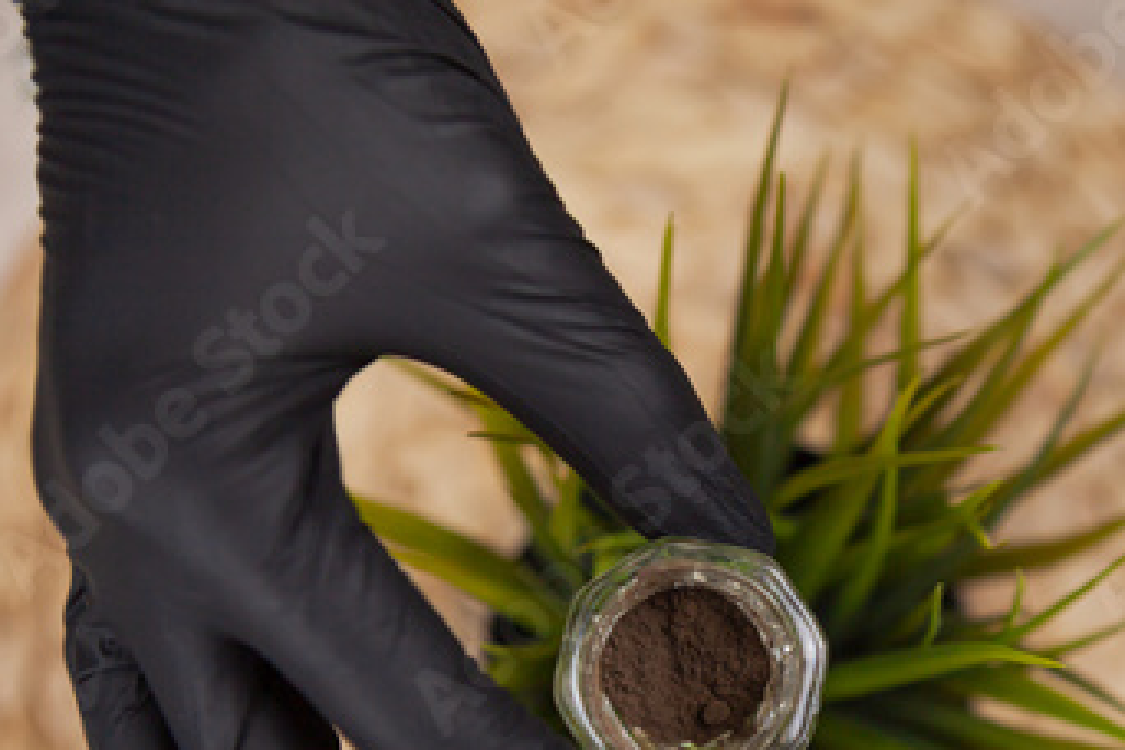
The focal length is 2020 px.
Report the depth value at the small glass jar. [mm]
327 mm
